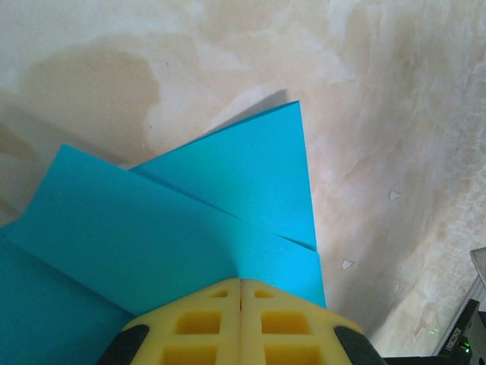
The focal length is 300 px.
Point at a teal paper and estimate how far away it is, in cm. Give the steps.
Position in the image: (245, 169)
Opposite edges: (224, 210), (266, 112)
Size in the image = √((266 − 224)² + (210 − 112)²) = 107 px
Physical size ≈ 3.1 cm
Distance from the camera = focal length × physical size ÷ size in the image = 300 × 3.1 ÷ 107 = 8.7 cm
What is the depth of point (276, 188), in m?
0.092
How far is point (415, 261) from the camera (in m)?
0.214
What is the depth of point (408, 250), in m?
0.198
